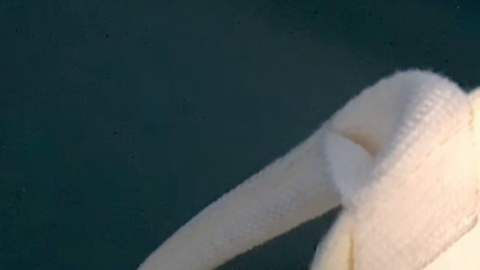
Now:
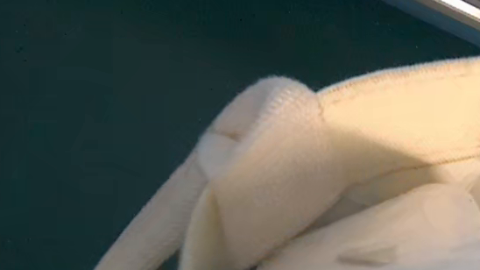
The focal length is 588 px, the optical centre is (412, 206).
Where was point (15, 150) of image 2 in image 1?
[33, 91]
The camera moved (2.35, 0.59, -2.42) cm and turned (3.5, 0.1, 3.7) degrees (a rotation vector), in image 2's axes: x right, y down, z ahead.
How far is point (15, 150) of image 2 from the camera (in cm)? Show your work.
Same point in image 1: (33, 91)
Lens distortion: small, but non-square pixels can throw off triangulation
Depth by eye ≈ 33.5 cm
